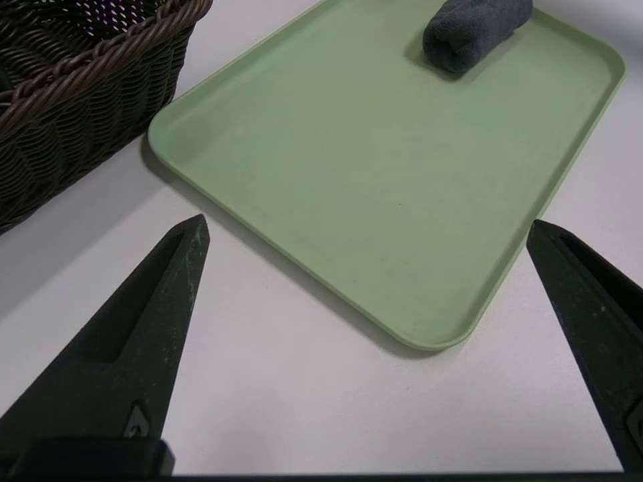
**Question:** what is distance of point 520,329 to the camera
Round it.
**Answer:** Close to 27 centimeters.

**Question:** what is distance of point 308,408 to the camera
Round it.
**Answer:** Close to 24 centimeters.

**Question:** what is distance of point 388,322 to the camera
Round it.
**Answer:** Close to 27 centimeters.

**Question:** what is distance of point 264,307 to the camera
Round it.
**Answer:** Close to 27 centimeters.

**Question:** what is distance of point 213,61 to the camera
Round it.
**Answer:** Close to 38 centimeters.

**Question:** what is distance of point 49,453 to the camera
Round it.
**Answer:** Close to 6 centimeters.

